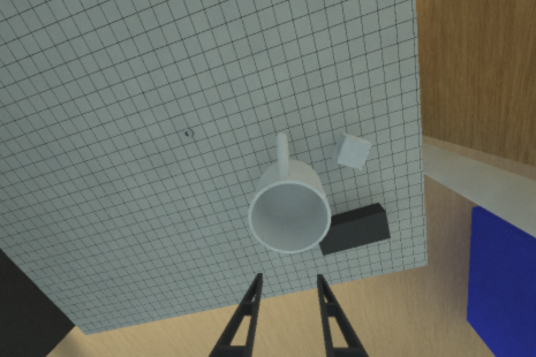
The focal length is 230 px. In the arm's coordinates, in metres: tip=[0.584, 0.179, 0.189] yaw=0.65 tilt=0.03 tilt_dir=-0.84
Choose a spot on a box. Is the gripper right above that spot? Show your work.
Box: pixel (355, 229)
Where the gripper would land: (290, 186)
Gap right in the picture: about 0.081 m
Gap up in the picture: about -0.048 m
Picture right, in the arm's axes = (cos(yaw), sin(yaw)) = (cos(0.65), sin(0.65)) = (0.796, 0.605)
Picture up, in the arm's axes = (-sin(yaw), cos(yaw)) = (-0.605, 0.796)
Move = gap right * picture right + gap up * picture up = 0.081 * (0.796, 0.605) + (-0.048) * (-0.605, 0.796) = (0.094, 0.011) m
Goal = tip + move = (0.584, 0.179) + (0.094, 0.011) = (0.678, 0.190) m
Length of the move = sqrt(0.094^2 + 0.011^2) = 0.095 m
Lined up (within 0.02 m)? 0.095 >= 0.02, so no
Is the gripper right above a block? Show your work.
Block: pixel (350, 151)
Where the gripper would land: (290, 186)
Gap right in the picture: about 0.063 m
Gap up in the picture: about 0.050 m
Picture right, in the arm's axes = (cos(yaw), sin(yaw)) = (cos(0.65), sin(0.65)) = (0.796, 0.605)
Picture up, in the arm's axes = (-sin(yaw), cos(yaw)) = (-0.605, 0.796)
Move = gap right * picture right + gap up * picture up = 0.063 * (0.796, 0.605) + 0.050 * (-0.605, 0.796) = (0.020, 0.078) m
Goal = tip + move = (0.584, 0.179) + (0.020, 0.078) = (0.604, 0.257) m
Length of the move = sqrt(0.020^2 + 0.078^2) = 0.081 m
Lined up (within 0.02 m)? 0.081 >= 0.02, so no
